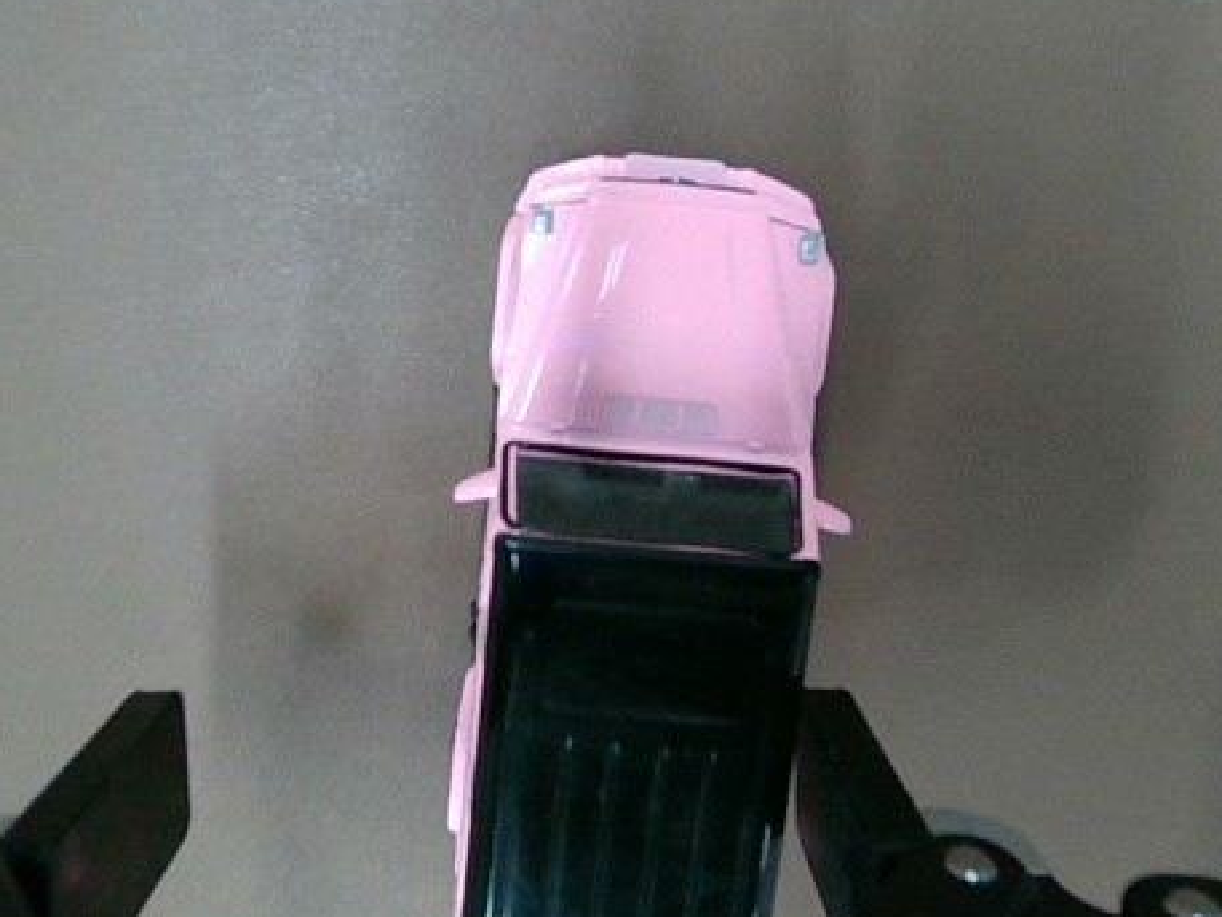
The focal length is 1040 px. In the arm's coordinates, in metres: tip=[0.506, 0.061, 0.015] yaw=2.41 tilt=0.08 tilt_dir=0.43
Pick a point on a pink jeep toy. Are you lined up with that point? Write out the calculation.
Pink jeep toy: at (643, 570)
Where the gripper would land: (493, 708)
Offset right in the image ≈ 0.023 m
Offset up in the image ≈ 0.034 m
Image right, in the arm's axes = (cos(yaw), sin(yaw)) = (cos(2.41), sin(2.41)) = (-0.744, 0.668)
Image up, in the arm's axes = (-sin(yaw), cos(yaw)) = (-0.668, -0.744)
Move = offset right * image right + offset up * image up = 0.023 * (-0.744, 0.668) + 0.034 * (-0.668, -0.744) = (-0.040, -0.010) m
New position = tip + move = (0.506, 0.061) + (-0.040, -0.010) = (0.466, 0.051) m
Length of the move = sqrt((-0.040)^2 + (-0.010)^2) = 0.041 m
Lined up (within 0.02 m)? 0.041 >= 0.02, so no
